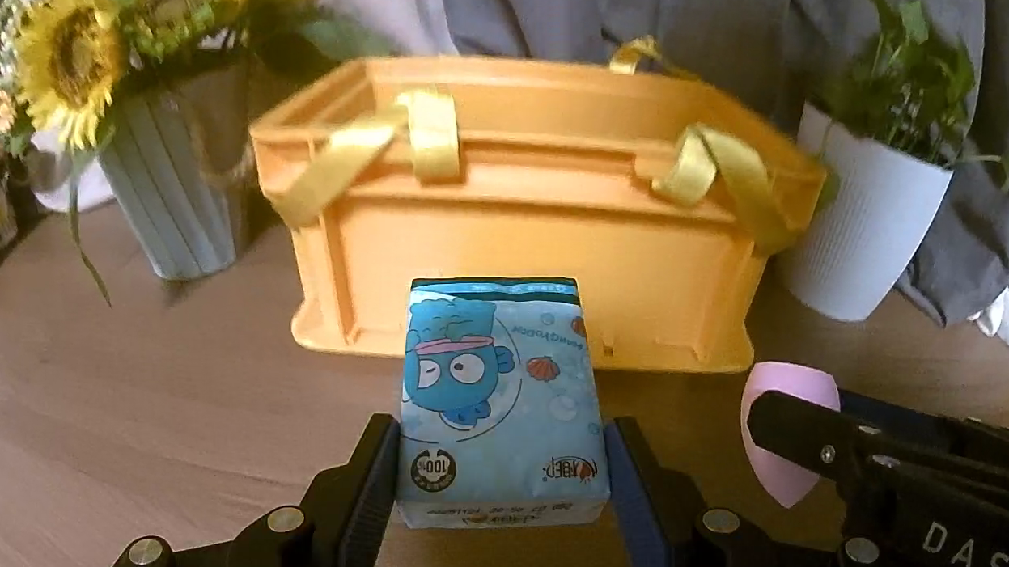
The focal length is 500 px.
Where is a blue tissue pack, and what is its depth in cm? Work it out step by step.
Location: (499, 406)
Edges: (399, 404), (598, 402)
Size in the image = sqrt((598 - 399)^2 + (404 - 402)^2) = 199 px
Actual size ≈ 4.8 cm
Depth = focal length * actual size / size in the image = 500 * 4.8 / 199 = 12.1 cm
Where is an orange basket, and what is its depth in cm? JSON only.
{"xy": [532, 243], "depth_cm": 24.3}
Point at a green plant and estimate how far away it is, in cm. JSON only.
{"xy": [871, 228], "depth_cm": 28.4}
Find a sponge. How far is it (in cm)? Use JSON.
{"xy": [790, 482], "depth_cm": 13.6}
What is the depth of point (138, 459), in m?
0.21
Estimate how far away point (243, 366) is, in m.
0.28
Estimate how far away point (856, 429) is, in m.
0.11
